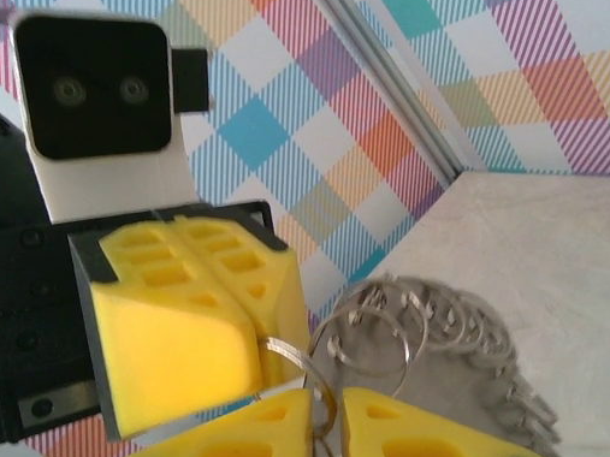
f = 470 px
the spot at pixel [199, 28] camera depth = 71 centimeters
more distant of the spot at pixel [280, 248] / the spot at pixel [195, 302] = the spot at pixel [280, 248]
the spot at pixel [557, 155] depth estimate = 67 centimeters
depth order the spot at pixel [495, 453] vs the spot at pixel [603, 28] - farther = the spot at pixel [603, 28]
